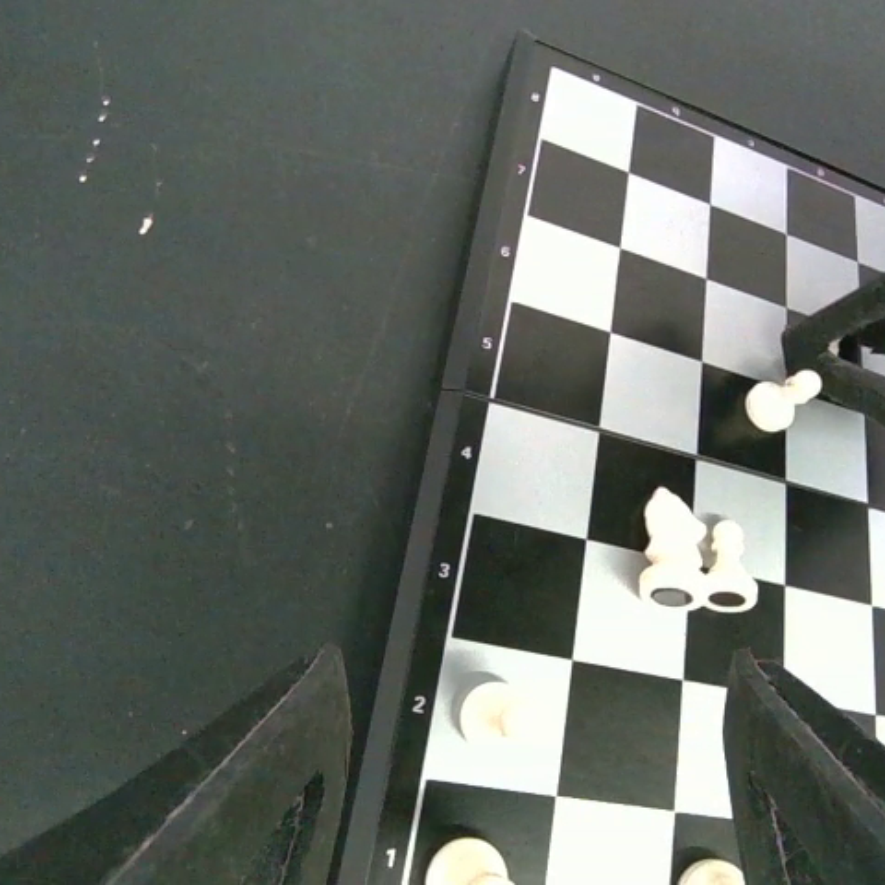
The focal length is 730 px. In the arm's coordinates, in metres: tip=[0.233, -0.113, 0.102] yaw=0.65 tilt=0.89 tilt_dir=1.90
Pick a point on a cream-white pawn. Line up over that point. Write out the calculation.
Cream-white pawn: at (773, 401)
Spot straight below the gripper: (416, 712)
Gap right in the picture: about 0.102 m
Gap up in the picture: about 0.091 m
Picture right, in the arm's axes = (cos(yaw), sin(yaw)) = (cos(0.65), sin(0.65)) = (0.796, 0.605)
Picture up, in the arm's axes = (-sin(yaw), cos(yaw)) = (-0.605, 0.796)
Move = gap right * picture right + gap up * picture up = 0.102 * (0.796, 0.605) + 0.091 * (-0.605, 0.796) = (0.026, 0.134) m
New position = tip + move = (0.233, -0.113) + (0.026, 0.134) = (0.259, 0.021) m
Length of the move = sqrt(0.026^2 + 0.134^2) = 0.136 m
Lined up before moving (within 0.02 m)? 0.136 >= 0.02, so no
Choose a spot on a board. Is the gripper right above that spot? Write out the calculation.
Board: at (653, 240)
Spot straight below the gripper: (416, 712)
Gap right in the picture: about 0.067 m
Gap up in the picture: about 0.146 m
Picture right, in the arm's axes = (cos(yaw), sin(yaw)) = (cos(0.65), sin(0.65)) = (0.796, 0.605)
Picture up, in the arm's axes = (-sin(yaw), cos(yaw)) = (-0.605, 0.796)
Move = gap right * picture right + gap up * picture up = 0.067 * (0.796, 0.605) + 0.146 * (-0.605, 0.796) = (-0.035, 0.157) m
New position = tip + move = (0.233, -0.113) + (-0.035, 0.157) = (0.198, 0.044) m
Length of the move = sqrt((-0.035)^2 + 0.157^2) = 0.161 m
Lined up (within 0.02 m)? 0.161 >= 0.02, so no
